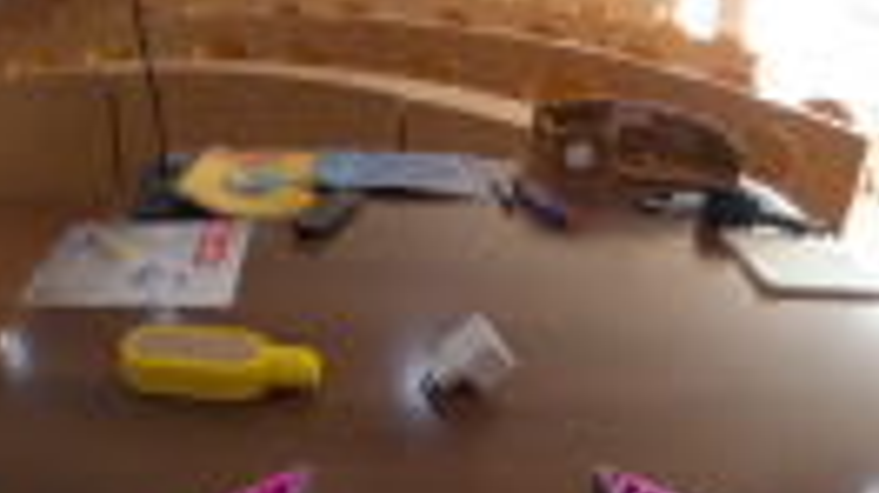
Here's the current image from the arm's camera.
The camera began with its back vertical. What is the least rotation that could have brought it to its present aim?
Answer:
roughly 27°
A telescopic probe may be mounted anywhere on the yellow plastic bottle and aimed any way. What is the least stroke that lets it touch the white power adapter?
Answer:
roughly 9.7 cm
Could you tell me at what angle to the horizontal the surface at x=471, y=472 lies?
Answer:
roughly 0°
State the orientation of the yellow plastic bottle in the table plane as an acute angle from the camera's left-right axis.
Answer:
roughly 8°
